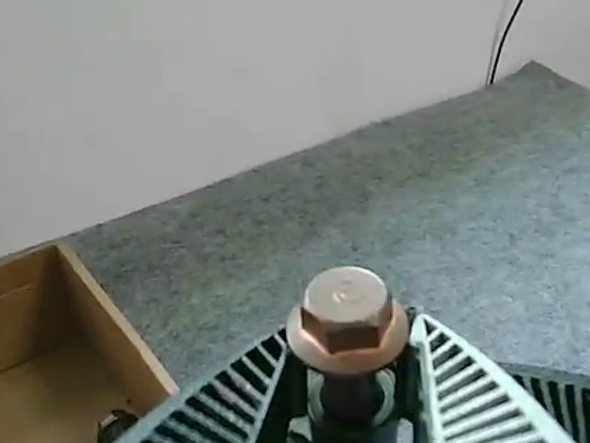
### does the spot at x=63, y=199 sit further than 0.8 m away from the lens
Reply YES or NO.
NO

### does the spot at x=579, y=252 sit further than 0.2 m away from the lens
Reply YES or NO.
YES

### does the spot at x=38, y=390 sit further than 0.62 m away from the lens
Reply YES or NO.
NO

### does the spot at x=415, y=168 sit further than 0.97 m away from the lens
Reply YES or NO.
NO

### does the spot at x=228, y=84 sit further than 0.4 m away from the lens
Reply YES or NO.
YES

### does the spot at x=464, y=199 sit further than 0.6 m away from the lens
Reply YES or NO.
NO

### please estimate depth for the spot at x=82, y=193
(in meters)
0.459 m

